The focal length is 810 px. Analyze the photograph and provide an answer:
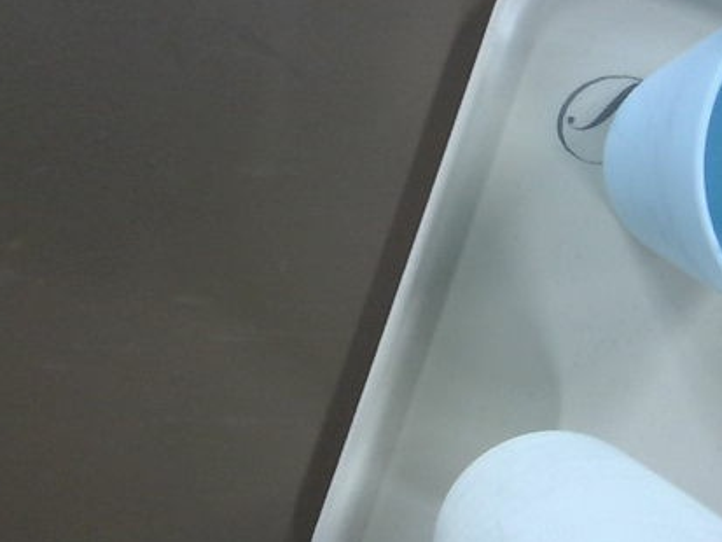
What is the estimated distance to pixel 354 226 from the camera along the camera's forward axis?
235mm

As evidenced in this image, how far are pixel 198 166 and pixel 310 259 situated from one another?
0.134 ft

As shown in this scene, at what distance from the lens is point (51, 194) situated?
0.230 m

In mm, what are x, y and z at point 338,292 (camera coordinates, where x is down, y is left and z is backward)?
(6, 7, -237)

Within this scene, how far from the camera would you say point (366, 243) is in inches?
9.26

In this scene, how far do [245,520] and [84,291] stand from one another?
3.21 inches

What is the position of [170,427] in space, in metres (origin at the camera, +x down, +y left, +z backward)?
(0.045, 0.055, -0.240)

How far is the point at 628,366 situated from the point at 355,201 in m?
0.095

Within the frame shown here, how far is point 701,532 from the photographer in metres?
0.151

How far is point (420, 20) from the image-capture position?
0.748 feet

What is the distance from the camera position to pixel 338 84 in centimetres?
22.9

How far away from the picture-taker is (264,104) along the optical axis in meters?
0.229

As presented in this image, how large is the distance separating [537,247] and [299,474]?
9.7 centimetres

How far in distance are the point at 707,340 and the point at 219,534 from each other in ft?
0.512

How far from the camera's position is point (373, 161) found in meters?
0.232

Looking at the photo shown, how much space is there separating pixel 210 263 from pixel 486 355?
0.277 feet

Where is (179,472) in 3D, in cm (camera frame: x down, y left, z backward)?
(5.9, 5.3, -24.2)

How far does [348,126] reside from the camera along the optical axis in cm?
23.1
